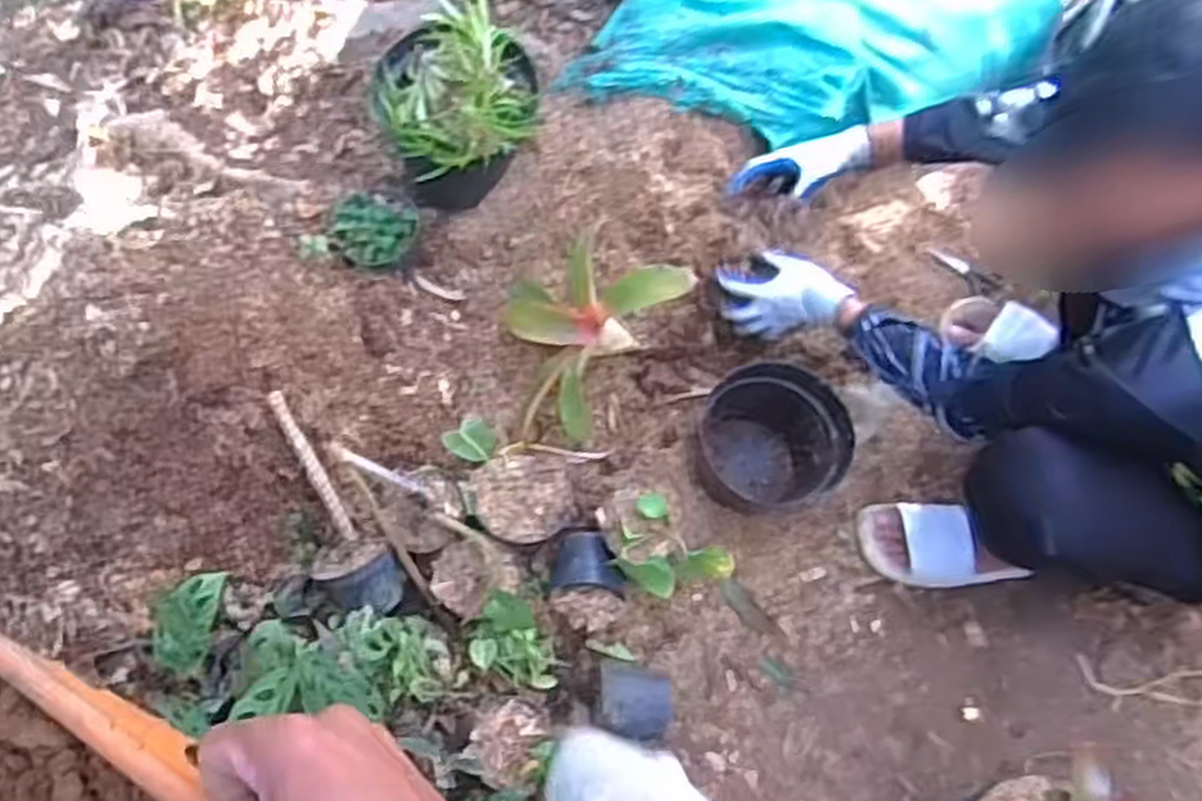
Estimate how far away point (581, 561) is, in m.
1.36
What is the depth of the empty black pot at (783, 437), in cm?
140.7
